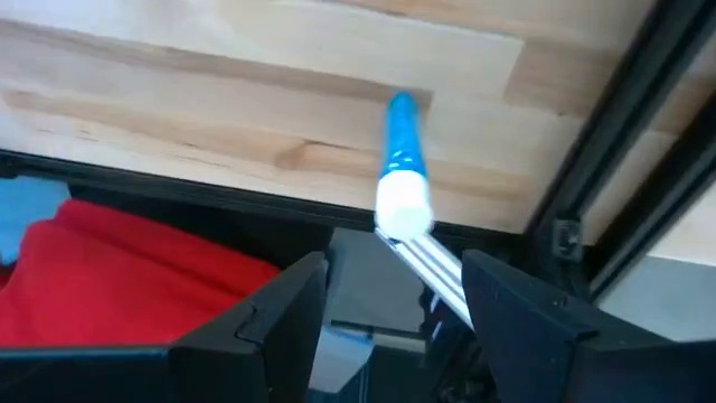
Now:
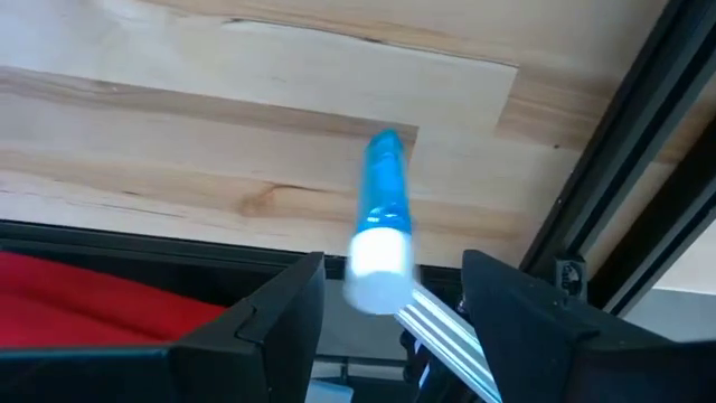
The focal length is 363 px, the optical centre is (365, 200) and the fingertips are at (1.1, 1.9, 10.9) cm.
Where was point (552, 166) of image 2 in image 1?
[556, 132]
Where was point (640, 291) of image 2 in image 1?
[636, 258]
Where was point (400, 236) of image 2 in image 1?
[419, 177]
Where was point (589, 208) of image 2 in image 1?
[589, 172]
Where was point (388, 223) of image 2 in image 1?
[408, 166]
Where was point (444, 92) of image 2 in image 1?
[457, 61]
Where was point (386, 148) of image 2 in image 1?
[401, 107]
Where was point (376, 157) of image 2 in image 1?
[394, 116]
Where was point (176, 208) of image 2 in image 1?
[224, 159]
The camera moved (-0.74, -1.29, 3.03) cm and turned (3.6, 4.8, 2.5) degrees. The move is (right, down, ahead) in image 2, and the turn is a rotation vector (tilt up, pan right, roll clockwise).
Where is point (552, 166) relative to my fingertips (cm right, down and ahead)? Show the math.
In image 1: (556, 132)
Lens distortion: small
Corrected for the turn = (556, 132) rotated by (-3.6, -4.8, -2.5) degrees = (515, 150)
Disparity in x = 515 - 552 = -37 px
Pixels from centre = 515 - 365 = 150 px
Depth = (focal length * move right - pixels from centre * move ahead) / disparity = (363 * (-0.74) - 150 * 3.03) / (-37) = (-268.62 - 454.5) / (-37) = -723.12 / (-37) = 19.5 cm
Right of the camera = (x - centre x) * depth / focal length = (552 - 365) * 19.5 / 363 = 10.0 cm
Down from the camera = (y - centre y) * depth / focal length = (166 - 200) * 19.5 / 363 = -1.8 cm
Offset = (right, down, depth) - fingertips = (10.0, -1.8, 19.5) - (1.1, 1.9, 10.9) = (8.9, -3.7, 8.6) cm
Between the fingers? no
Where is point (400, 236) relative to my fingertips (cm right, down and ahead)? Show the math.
In image 1: (419, 177)
Lens distortion: small
Corrected for the turn = (419, 177) rotated by (-3.6, -4.8, -2.5) degrees = (388, 198)
Disparity in y = 198 - 236 = -38 px
Pixels from centre = 198 - 200 = -2 px
Depth = (focal length * move down - pixels from centre * move ahead) / disparity = (363 * (-1.29) - (-2) * 3.03) / (-38) = (-468.27 - (-6.06)) / (-38) = -462.21 / (-38) = 12.2 cm
Right of the camera = (x - centre x) * depth / focal length = (400 - 365) * 12.2 / 363 = 1.2 cm
Down from the camera = (y - centre y) * depth / focal length = (236 - 200) * 12.2 / 363 = 1.2 cm
Offset = (right, down, depth) - fingertips = (1.2, 1.2, 12.2) - (1.1, 1.9, 10.9) = (0.1, -0.7, 1.3) cm
Between the fingers? maybe
